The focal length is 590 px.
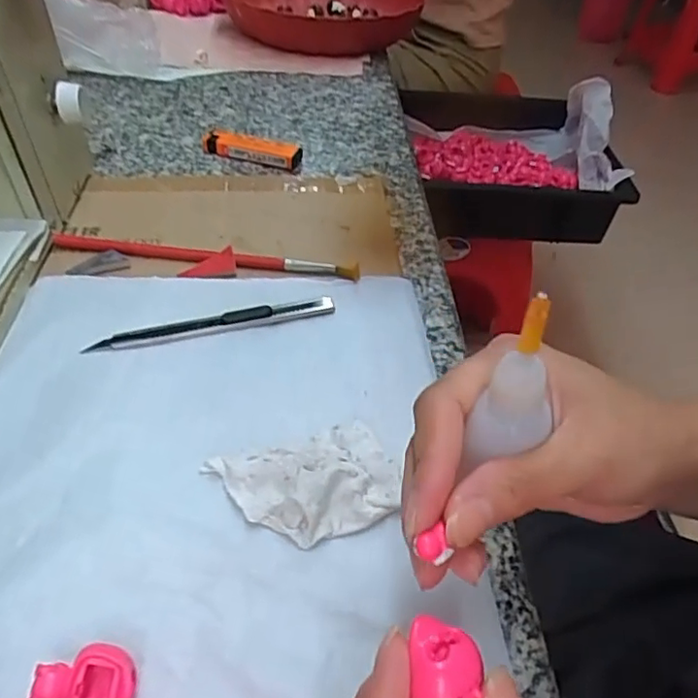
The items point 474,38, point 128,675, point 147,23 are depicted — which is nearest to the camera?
point 128,675

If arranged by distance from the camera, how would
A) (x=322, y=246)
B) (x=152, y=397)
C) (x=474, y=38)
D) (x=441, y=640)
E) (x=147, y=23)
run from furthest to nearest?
(x=474, y=38)
(x=147, y=23)
(x=322, y=246)
(x=152, y=397)
(x=441, y=640)

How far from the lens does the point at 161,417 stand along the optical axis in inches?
11.84

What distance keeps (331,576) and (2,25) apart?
1.136ft

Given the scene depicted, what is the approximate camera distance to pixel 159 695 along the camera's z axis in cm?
21.2

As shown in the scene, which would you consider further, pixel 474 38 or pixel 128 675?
pixel 474 38

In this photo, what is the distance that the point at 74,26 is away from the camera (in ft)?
1.902

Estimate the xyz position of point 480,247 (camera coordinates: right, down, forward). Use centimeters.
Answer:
(19.8, -15.4, 88.5)

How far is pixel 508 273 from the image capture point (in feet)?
3.171

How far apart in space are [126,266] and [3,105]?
0.105 metres

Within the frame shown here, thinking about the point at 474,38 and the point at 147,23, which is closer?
the point at 147,23

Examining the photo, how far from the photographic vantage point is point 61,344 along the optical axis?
0.330 meters

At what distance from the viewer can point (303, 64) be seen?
0.648 meters

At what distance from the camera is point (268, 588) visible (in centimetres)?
23.8

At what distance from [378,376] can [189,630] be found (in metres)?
0.156

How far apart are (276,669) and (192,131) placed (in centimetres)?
45.7

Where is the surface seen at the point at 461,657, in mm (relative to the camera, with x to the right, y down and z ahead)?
(30, 83, 156)

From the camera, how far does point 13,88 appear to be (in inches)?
13.88

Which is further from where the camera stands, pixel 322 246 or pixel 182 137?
pixel 182 137

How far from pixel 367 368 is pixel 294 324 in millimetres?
53

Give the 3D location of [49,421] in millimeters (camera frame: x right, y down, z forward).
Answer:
(-143, 35, 293)

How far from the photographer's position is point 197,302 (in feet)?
1.168

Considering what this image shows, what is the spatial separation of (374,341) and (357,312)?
25 millimetres
